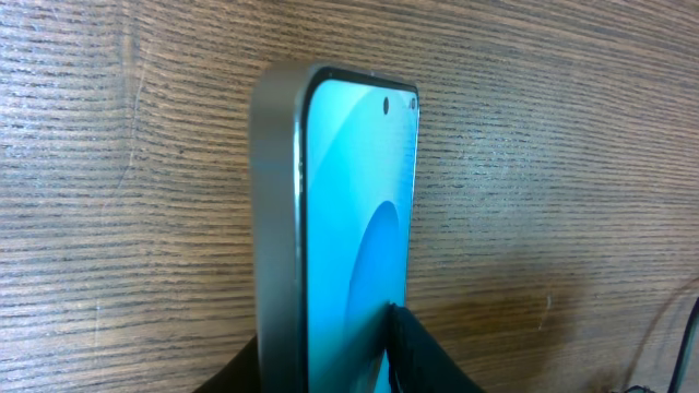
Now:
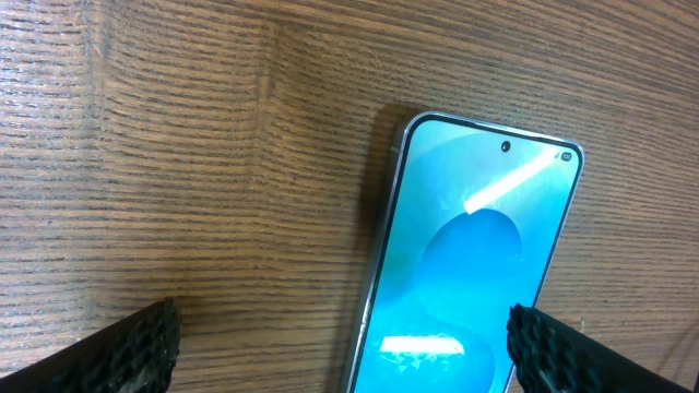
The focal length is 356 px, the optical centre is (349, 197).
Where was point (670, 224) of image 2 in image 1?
[636, 186]
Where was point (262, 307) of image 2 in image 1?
[164, 297]
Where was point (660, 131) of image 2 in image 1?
[614, 84]
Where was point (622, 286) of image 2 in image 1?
[589, 256]
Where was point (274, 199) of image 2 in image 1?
[160, 176]
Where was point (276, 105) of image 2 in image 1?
[147, 70]
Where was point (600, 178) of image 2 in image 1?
[549, 138]
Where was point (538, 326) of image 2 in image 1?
on the gripper
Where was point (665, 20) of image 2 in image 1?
out of view
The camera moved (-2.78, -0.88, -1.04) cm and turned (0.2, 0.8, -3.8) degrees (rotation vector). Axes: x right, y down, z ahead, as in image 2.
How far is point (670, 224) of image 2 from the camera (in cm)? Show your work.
Same point in image 1: (636, 186)
Lens distortion: small
With the camera's turn undone = (636, 186) rotated by (-0.2, -0.8, 3.8) degrees = (628, 206)
Parallax in x = 628 - 670 = -42 px
Pixels from centre = 628 - 349 = 279 px
Depth = (focal length · move right - pixels from centre · move ahead) / parallax = (356 · (-2.78) - 279 · (-1.04)) / (-42) = (-989.68 - (-290.16)) / (-42) = -699.52 / (-42) = 16.7 cm
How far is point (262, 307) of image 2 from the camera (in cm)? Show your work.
Same point in image 1: (164, 297)
Lens distortion: small
With the camera's turn undone = (164, 297) rotated by (-0.2, -0.8, 3.8) degrees = (151, 286)
Parallax in x = 151 - 262 = -111 px
Pixels from centre = 151 - 349 = -198 px
Depth = (focal length · move right - pixels from centre · move ahead) / parallax = (356 · (-2.78) - (-198) · (-1.04)) / (-111) = (-989.68 - 205.92) / (-111) = -1195.6 / (-111) = 10.8 cm
